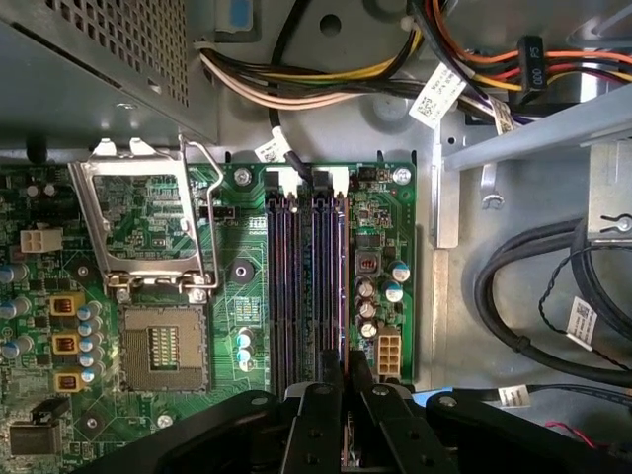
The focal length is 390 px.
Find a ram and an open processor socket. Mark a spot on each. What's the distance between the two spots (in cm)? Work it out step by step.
Ram: pixel (343, 267), depth ≈ 17.1 cm
Open processor socket: pixel (157, 345), depth ≈ 18.4 cm
Gap in the image plane ≈ 9.5 cm
Depth gap = 18.4 - 17.1 = 1.3 cm
Straight-line distance = √(gap in the image plane² + depth gap²) = √(9.5² + 1.3²) = 9.6 cm
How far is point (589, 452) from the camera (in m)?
0.08
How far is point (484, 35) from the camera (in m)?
0.15
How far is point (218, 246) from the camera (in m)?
0.18
